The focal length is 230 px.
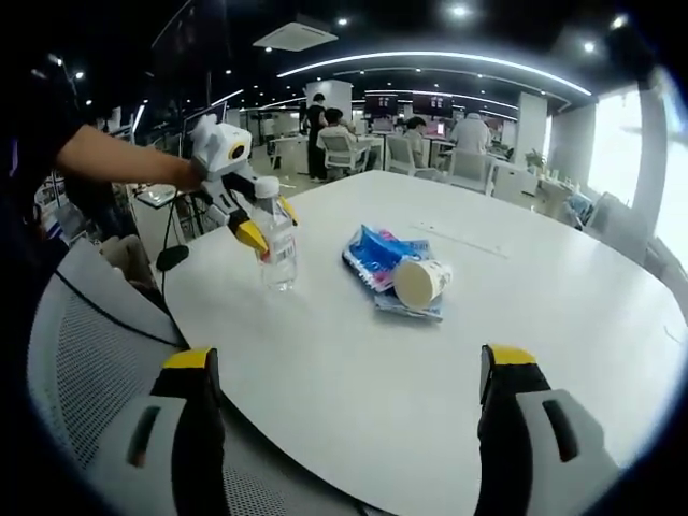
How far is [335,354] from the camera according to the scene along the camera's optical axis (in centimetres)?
27.9

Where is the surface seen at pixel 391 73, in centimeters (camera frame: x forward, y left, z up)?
(449.1, -114.6, 470.1)

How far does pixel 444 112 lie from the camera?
8.318ft

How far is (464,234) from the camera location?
57.7cm

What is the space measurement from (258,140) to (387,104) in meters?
3.626

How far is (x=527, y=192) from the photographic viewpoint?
352.3 cm

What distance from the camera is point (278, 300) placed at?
0.364m

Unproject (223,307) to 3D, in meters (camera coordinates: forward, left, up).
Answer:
(0.340, 0.214, -0.094)

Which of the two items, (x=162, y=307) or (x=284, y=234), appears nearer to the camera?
(x=284, y=234)

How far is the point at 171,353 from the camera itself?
22.6cm

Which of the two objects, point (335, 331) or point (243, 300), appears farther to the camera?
point (243, 300)

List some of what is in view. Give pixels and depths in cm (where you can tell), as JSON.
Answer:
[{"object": "packets", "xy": [377, 257], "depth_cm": 40.5}, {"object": "cup", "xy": [421, 282], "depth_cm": 30.3}, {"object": "grey mesh office chair", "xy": [98, 356]}]

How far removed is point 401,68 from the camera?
3.891 m

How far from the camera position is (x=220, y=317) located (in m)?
0.321

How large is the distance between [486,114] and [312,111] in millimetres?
4344

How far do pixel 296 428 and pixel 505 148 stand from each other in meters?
6.263

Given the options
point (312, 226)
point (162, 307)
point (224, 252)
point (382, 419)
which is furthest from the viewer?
point (312, 226)

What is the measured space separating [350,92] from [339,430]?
6.459 m
